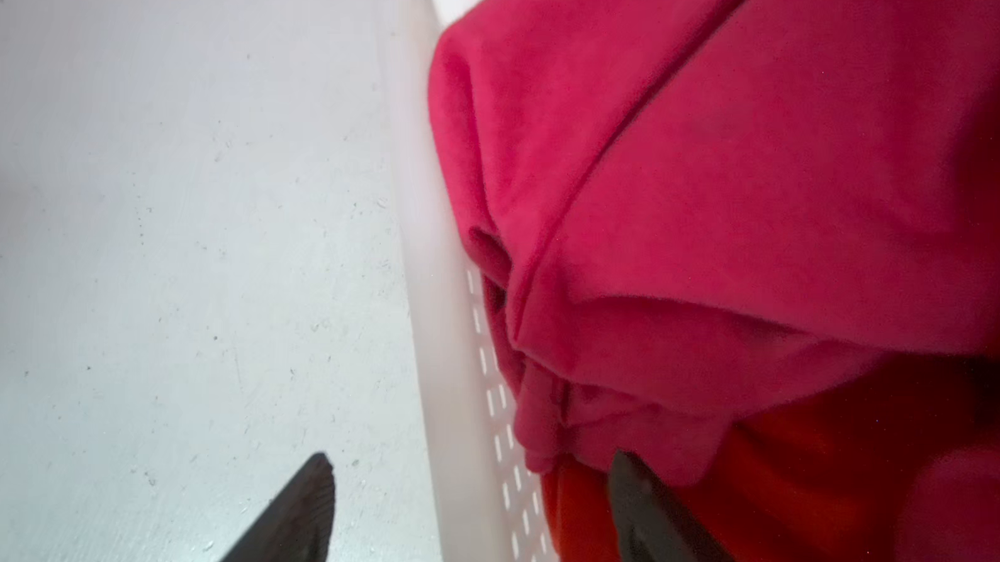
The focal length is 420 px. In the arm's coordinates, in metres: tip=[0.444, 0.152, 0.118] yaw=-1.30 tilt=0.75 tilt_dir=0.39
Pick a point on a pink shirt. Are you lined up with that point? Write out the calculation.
Pink shirt: pixel (737, 154)
Where the gripper would land if lowered straight down: (489, 417)
Gap right in the picture ~ 0.057 m
Gap up in the picture ~ 0.061 m
Picture right, in the arm's axes = (cos(yaw), sin(yaw)) = (cos(-1.30), sin(-1.30)) = (0.267, -0.964)
Picture up, in the arm's axes = (-sin(yaw), cos(yaw)) = (0.964, 0.267)
Move = gap right * picture right + gap up * picture up = 0.057 * (0.267, -0.964) + 0.061 * (0.964, 0.267) = (0.074, -0.039) m
New position = tip + move = (0.444, 0.152) + (0.074, -0.039) = (0.518, 0.113) m
Length of the move = sqrt(0.074**2 + (-0.039)**2) = 0.084 m
Lined up (within 0.02 m)? 0.084 >= 0.02, so no
